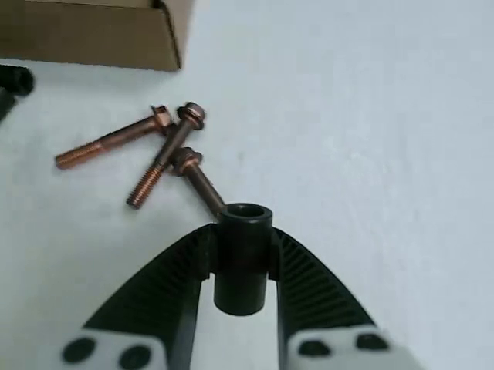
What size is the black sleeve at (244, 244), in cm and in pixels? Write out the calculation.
True span ≈ 4.3 cm
Edges: (238, 315), (249, 204)
Apparent span = √((249 − 238)² + (315 − 204)²) = 112 px
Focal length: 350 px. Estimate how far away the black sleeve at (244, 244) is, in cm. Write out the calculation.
Distance from the camera = focal length × true span / apparent span = 350 × 4.3 / 112 = 13.4 cm
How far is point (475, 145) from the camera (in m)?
0.234
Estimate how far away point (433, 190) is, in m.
0.219
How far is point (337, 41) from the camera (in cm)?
26.8
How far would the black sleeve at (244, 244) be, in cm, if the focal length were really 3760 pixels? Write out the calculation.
Distance from the camera = focal length × true span / apparent span = 3760 × 4.3 / 112 = 144.4 cm
